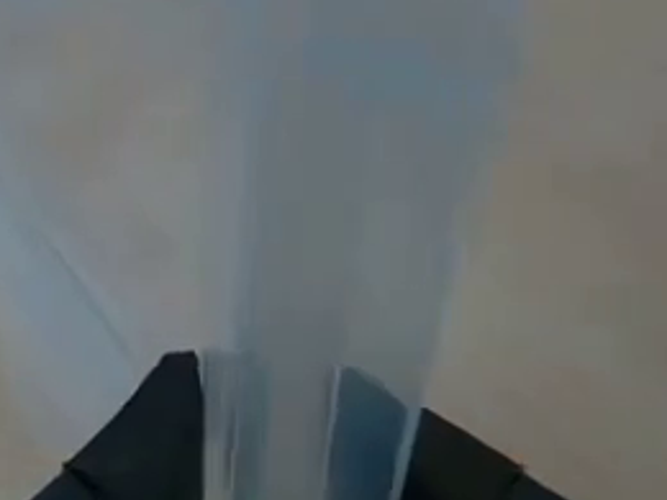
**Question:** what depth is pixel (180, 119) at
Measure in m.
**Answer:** 0.195 meters

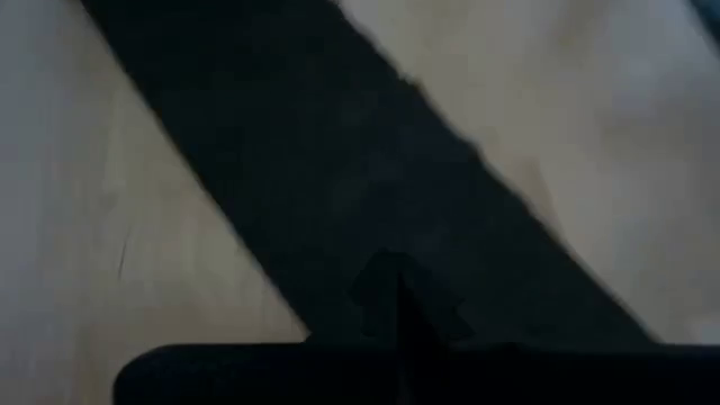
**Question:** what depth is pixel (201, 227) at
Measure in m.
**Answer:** 0.125 meters

